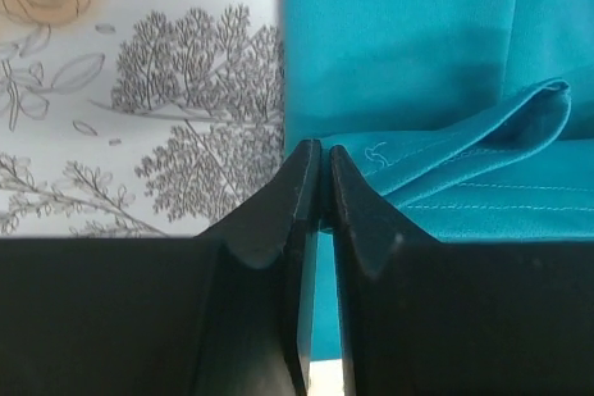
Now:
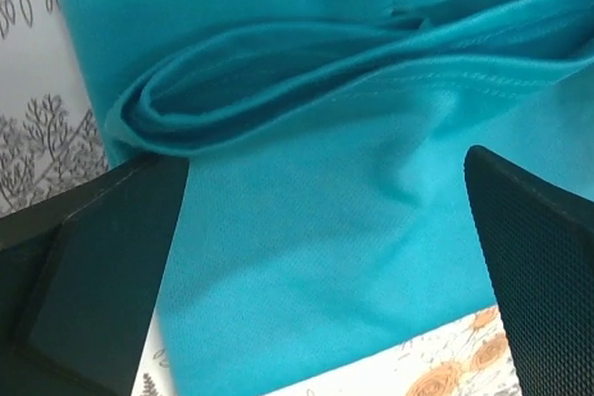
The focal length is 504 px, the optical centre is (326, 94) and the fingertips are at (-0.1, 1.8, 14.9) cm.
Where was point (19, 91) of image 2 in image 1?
out of view
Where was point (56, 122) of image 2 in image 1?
[240, 29]
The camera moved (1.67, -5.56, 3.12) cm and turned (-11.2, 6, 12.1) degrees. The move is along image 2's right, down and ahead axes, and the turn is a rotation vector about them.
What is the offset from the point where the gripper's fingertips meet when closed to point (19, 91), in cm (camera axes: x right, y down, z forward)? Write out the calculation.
Same point in image 1: out of view, so can't triangulate
Estimated depth ≈ 13.0 cm
Right of the camera = (x − centre x) × depth / focal length = (19 − 326) × 13.0 / 504 = -7.9 cm
Down from the camera = (y − centre y) × depth / focal length = (91 − 94) × 13.0 / 504 = -0.1 cm
From the fingertips = (right, down, depth) − fingertips = (-7.9, -0.1, 13.0) − (-0.1, 1.8, 14.9) = (-7.8, -1.9, -1.9) cm
Would the fingertips close on that exact spot? no
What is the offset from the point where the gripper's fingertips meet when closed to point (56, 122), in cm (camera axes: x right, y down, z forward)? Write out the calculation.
Same point in image 1: (240, 29)
Lens distortion: small
Without the rotation = (240, 29) rotated by (11.2, -6, -12.1) degrees = (156, -50)
Parallax in y = -50 − 122 = -172 px
Pixels from centre = -50 − 94 = -144 px
Depth = (focal length × move down − pixels from centre × move ahead) / parallax = (504 × (-5.56) − (-144) × 3.12) / (-172) = (-2802.24 − (-449.28)) / (-172) = -2352.96 / (-172) = 13.7 cm
Right of the camera = (x − centre x) × depth / focal length = (56 − 326) × 13.7 / 504 = -7.3 cm
Down from the camera = (y − centre y) × depth / focal length = (122 − 94) × 13.7 / 504 = 0.8 cm
From the fingertips = (right, down, depth) − fingertips = (-7.3, 0.8, 13.7) − (-0.1, 1.8, 14.9) = (-7.2, -1.0, -1.2) cm
Would the fingertips close on that exact spot? no
